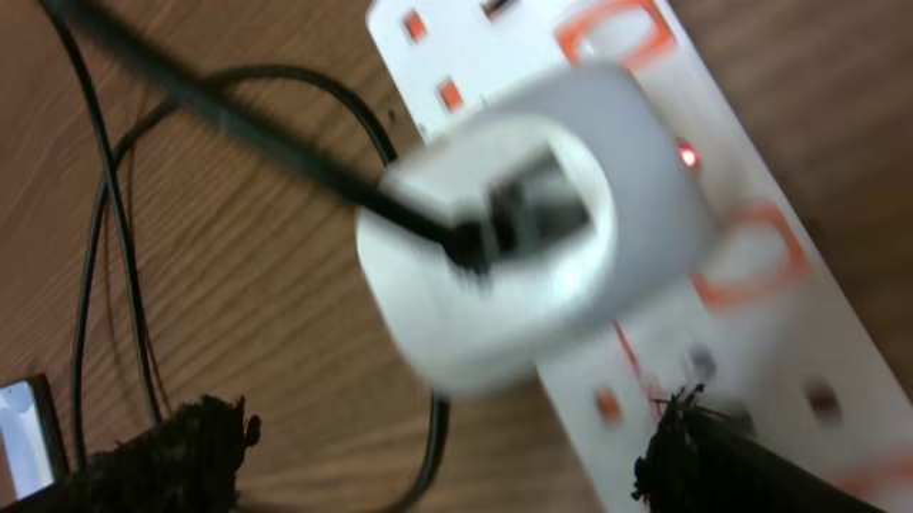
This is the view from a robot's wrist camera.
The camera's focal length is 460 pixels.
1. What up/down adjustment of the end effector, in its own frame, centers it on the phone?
According to the wrist camera, the phone sits relative to the claw's center line at 16.7 centimeters down.
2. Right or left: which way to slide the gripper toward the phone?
The phone lies to the gripper's left.
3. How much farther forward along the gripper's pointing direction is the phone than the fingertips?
Measured along the approach axis, the fingertips are short of the phone by 16.1 centimeters.
